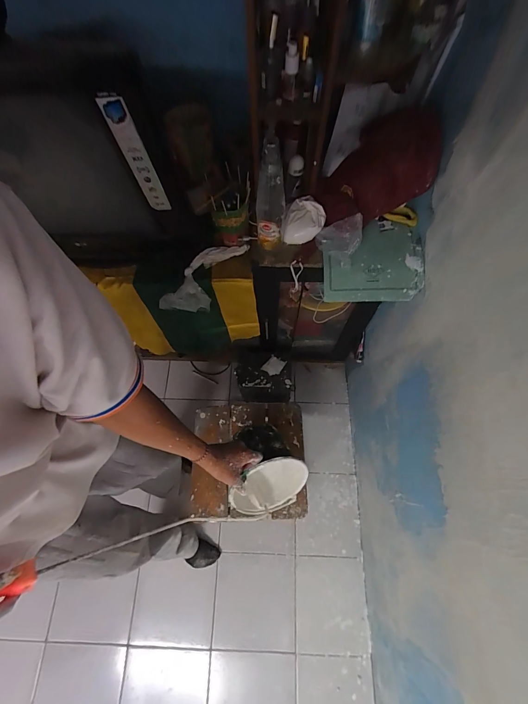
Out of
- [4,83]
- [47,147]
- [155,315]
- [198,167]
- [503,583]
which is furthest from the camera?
[155,315]

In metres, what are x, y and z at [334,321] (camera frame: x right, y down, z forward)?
(0.234, -0.103, 1.062)

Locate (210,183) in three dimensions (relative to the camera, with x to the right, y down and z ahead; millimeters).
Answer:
(-132, -417, 789)

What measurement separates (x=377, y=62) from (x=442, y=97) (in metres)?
0.17

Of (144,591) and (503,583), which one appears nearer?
(503,583)

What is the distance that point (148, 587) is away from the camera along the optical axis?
3.793 feet

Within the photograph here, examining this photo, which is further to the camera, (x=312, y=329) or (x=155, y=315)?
(x=312, y=329)

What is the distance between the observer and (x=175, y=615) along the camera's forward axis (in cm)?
113.9

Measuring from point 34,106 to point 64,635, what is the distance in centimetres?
153.8

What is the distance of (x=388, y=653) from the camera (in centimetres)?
93.4

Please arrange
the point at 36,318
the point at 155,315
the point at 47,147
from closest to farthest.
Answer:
the point at 36,318 → the point at 47,147 → the point at 155,315

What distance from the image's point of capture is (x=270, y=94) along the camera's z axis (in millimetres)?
655

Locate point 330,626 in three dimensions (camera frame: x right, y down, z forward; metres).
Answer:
(0.231, 0.961, 1.114)

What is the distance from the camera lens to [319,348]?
1287 mm

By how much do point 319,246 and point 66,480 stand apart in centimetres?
68.3

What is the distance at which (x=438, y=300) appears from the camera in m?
0.70

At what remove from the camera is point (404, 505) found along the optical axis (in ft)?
2.81

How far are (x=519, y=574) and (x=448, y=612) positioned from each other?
0.27m

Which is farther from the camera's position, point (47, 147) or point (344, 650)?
point (344, 650)

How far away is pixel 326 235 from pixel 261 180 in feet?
0.72

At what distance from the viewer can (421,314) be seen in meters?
0.77

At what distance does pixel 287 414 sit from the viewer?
888 millimetres

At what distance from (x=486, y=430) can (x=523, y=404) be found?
9.6 centimetres
